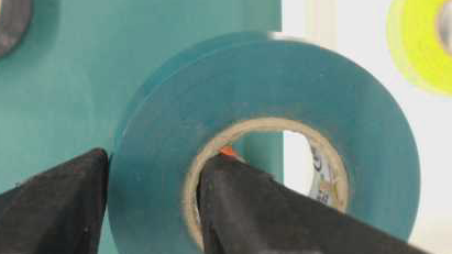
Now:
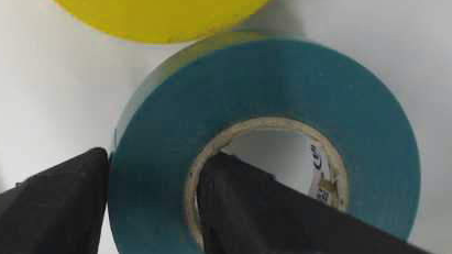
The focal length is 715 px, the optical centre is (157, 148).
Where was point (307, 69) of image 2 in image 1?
moved
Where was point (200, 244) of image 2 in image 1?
moved
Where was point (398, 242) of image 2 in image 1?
on the gripper
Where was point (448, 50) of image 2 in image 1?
out of view
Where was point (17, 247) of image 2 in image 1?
on the gripper
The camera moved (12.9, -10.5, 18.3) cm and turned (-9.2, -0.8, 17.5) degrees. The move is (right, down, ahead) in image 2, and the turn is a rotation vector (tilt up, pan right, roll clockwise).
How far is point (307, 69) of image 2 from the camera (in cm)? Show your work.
Same point in image 1: it moved, so can't triangulate
Depth ≈ 14.2 cm
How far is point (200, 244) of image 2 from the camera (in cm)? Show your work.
Same point in image 1: it moved, so can't triangulate
Depth ≈ 15.0 cm
